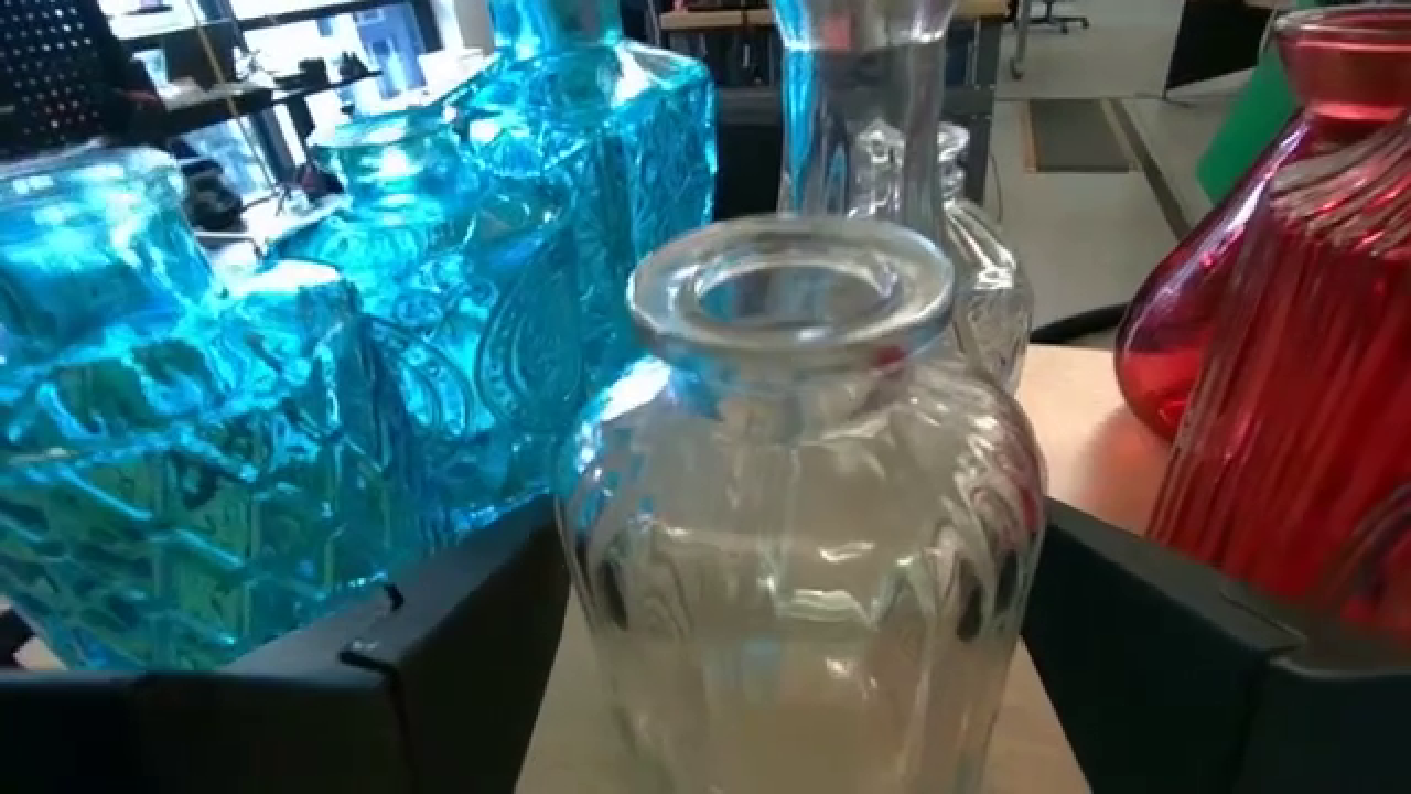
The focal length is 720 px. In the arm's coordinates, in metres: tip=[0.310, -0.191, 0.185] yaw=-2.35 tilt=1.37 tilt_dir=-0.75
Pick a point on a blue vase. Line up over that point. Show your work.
Blue vase: pixel (212, 497)
Spot straight below the gripper: (789, 517)
Gap right in the image: about -0.085 m
Gap up in the image: about -0.002 m
Image right, in the arm's axes = (cos(yaw), sin(yaw)) = (cos(-2.35), sin(-2.35)) = (-0.703, -0.711)
Image up, in the arm's axes = (-sin(yaw), cos(yaw)) = (0.711, -0.703)
Move = gap right * image right + gap up * image up = -0.085 * (-0.703, -0.711) + (-0.002) * (0.711, -0.703) = (0.058, 0.062) m
Target = tip + move = (0.310, -0.191) + (0.058, 0.062) = (0.368, -0.129) m
Length of the move = sqrt(0.058^2 + 0.062^2) = 0.085 m
Lined up to begin with (within 0.02 m)? 0.085 >= 0.02, so no
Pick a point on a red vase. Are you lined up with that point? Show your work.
Red vase: pixel (1345, 45)
Spot straight below the gripper: (789, 517)
Gap right in the image: about 0.117 m
Gap up in the image: about 0.072 m
Image right, in the arm's axes = (cos(yaw), sin(yaw)) = (cos(-2.35), sin(-2.35)) = (-0.703, -0.711)
Image up, in the arm's axes = (-sin(yaw), cos(yaw)) = (0.711, -0.703)
Move = gap right * image right + gap up * image up = 0.117 * (-0.703, -0.711) + 0.072 * (0.711, -0.703) = (-0.031, -0.134) m
Target = tip + move = (0.310, -0.191) + (-0.031, -0.134) = (0.279, -0.325) m
Length of the move = sqrt((-0.031)^2 + (-0.134)^2) = 0.138 m
Lined up (within 0.02 m)? 0.138 >= 0.02, so no
